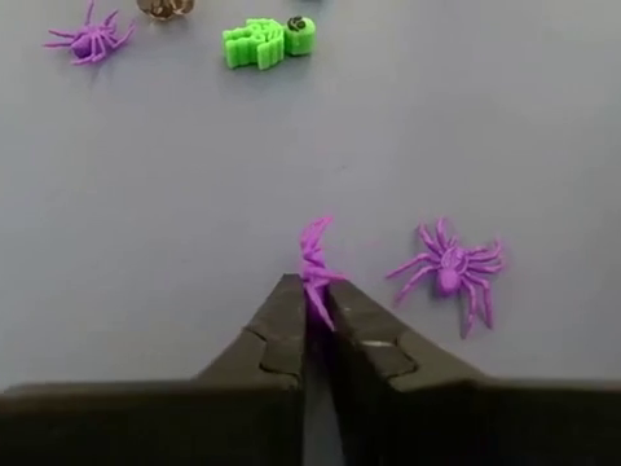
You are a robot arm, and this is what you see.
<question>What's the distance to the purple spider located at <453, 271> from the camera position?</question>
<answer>11.9 cm</answer>
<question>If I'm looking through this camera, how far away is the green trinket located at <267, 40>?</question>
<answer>15.2 cm</answer>
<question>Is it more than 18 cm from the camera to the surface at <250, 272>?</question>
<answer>nope</answer>
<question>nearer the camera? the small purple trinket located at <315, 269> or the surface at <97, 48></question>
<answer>the small purple trinket located at <315, 269></answer>
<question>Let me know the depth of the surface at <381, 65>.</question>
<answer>16.4 cm</answer>
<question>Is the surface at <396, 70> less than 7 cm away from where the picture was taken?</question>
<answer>nope</answer>
